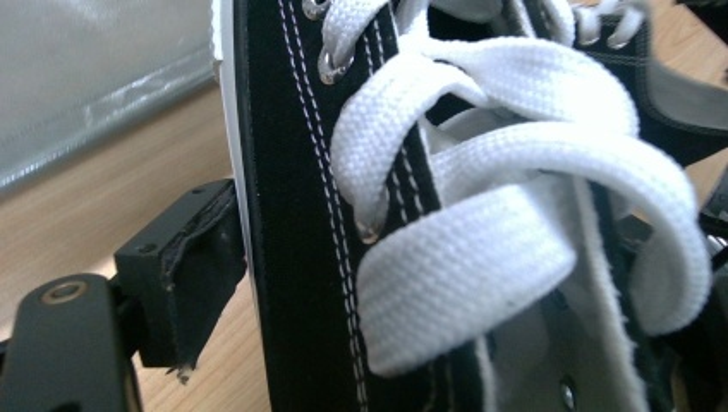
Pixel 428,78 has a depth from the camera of 0.065 metres.
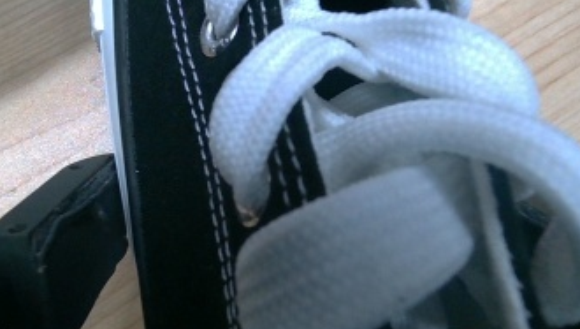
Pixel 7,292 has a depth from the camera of 0.062 metres.
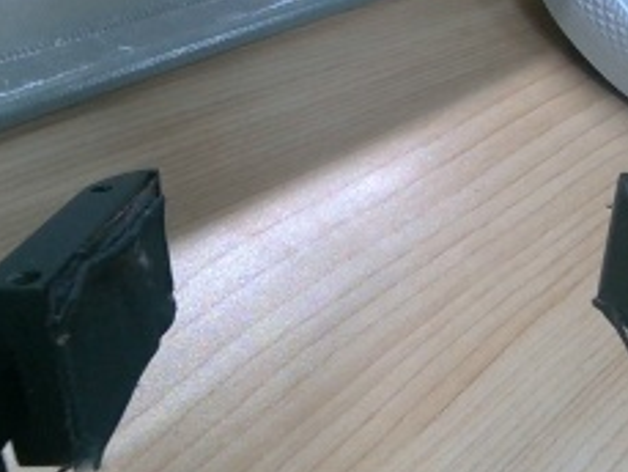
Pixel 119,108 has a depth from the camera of 0.197 metres.
